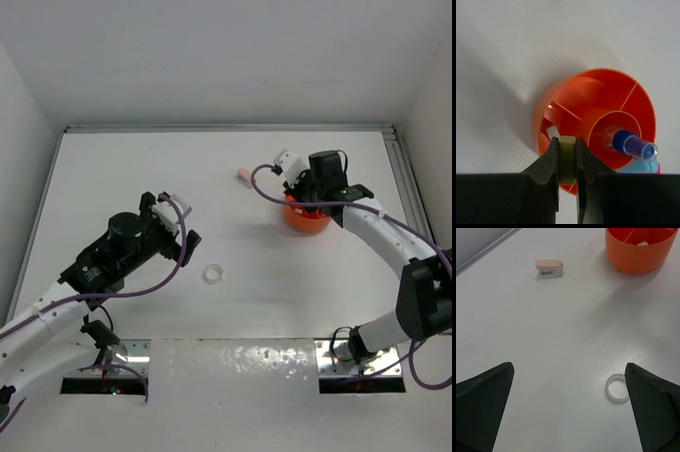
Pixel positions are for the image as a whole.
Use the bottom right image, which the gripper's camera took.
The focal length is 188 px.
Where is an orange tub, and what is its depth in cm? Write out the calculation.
Location: (641, 252)
Opposite edges: (606, 250), (669, 250)
Apparent size = 669 - 606 = 63 px
Actual size ≈ 13.4 cm
Distance = focal length * actual size / apparent size = 188 * 13.4 / 63 = 40.0 cm
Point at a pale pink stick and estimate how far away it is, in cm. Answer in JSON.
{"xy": [549, 267], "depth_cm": 44.9}
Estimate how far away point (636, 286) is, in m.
0.431
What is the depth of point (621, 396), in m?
0.345
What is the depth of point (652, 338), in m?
0.379
